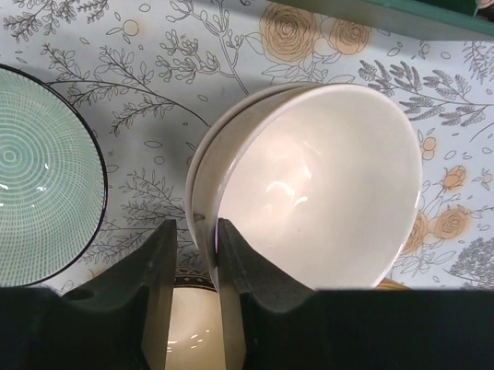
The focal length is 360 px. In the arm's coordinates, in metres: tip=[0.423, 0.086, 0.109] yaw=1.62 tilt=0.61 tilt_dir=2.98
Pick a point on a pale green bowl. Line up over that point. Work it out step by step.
Pale green bowl: pixel (5, 172)
Where the gripper would land: (196, 227)
Offset right in the picture: about -0.101 m
Offset up in the picture: about 0.007 m
Picture right, in the arm's axes = (cos(yaw), sin(yaw)) = (cos(1.62), sin(1.62)) = (-0.049, 0.999)
Picture up, in the arm's axes = (-sin(yaw), cos(yaw)) = (-0.999, -0.049)
Move = offset right * picture right + offset up * picture up = -0.101 * (-0.049, 0.999) + 0.007 * (-0.999, -0.049) = (-0.002, -0.101) m
Goal = tip + move = (0.423, 0.086) + (-0.002, -0.101) = (0.421, -0.015) m
Distance to move = sqrt((-0.002)^2 + (-0.101)^2) = 0.101 m
Lined up before the move (within 0.02 m)? 0.101 >= 0.02, so no
